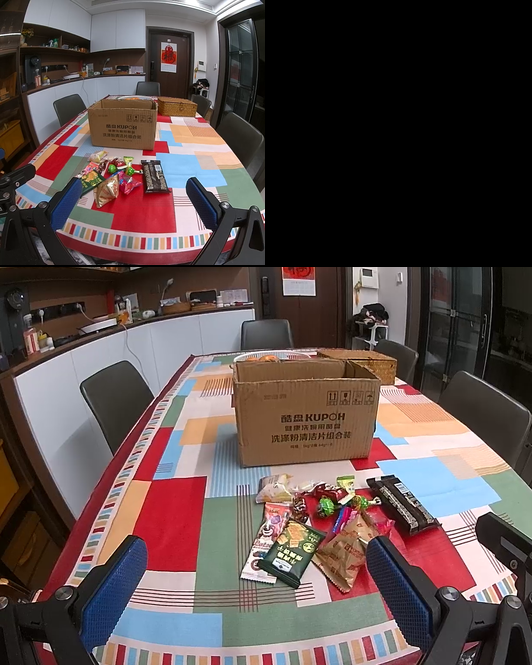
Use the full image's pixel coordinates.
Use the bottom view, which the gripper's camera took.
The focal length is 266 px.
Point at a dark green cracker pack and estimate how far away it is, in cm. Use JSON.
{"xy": [292, 552], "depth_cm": 28.9}
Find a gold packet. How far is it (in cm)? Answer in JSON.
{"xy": [342, 552], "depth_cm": 26.8}
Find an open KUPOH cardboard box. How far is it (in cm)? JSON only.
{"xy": [305, 417], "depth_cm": 40.3}
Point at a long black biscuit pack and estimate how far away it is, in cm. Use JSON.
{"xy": [402, 503], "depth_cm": 33.1}
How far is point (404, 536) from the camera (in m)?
0.306
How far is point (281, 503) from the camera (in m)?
0.374
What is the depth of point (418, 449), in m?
0.479
